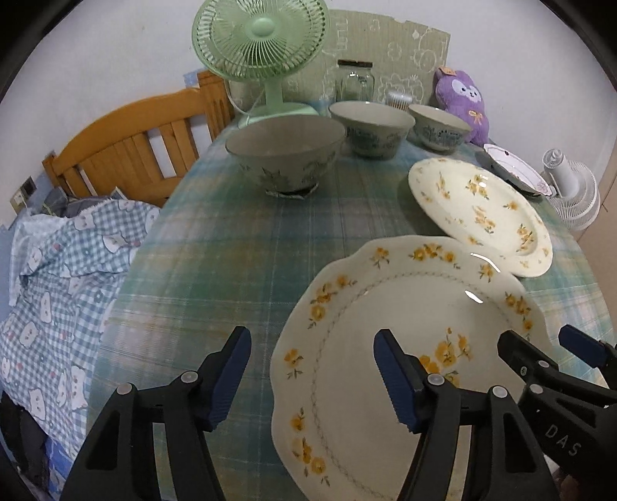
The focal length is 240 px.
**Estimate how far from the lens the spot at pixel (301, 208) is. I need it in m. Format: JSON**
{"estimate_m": 0.245}

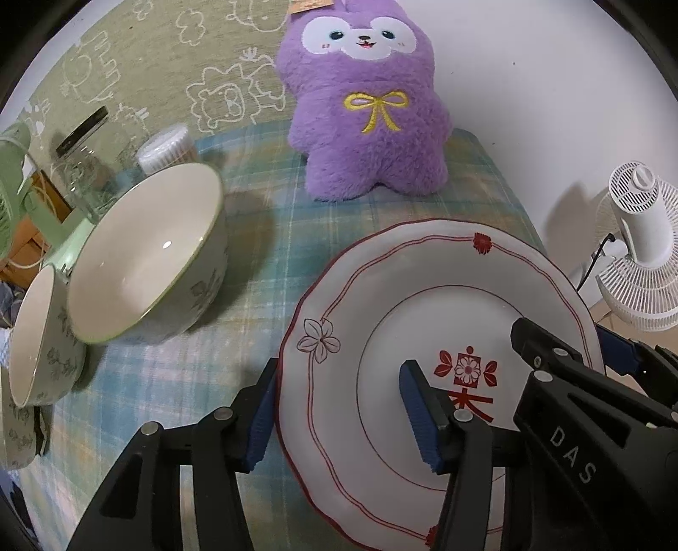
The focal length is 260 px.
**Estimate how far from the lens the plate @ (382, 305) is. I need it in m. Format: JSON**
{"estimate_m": 0.131}

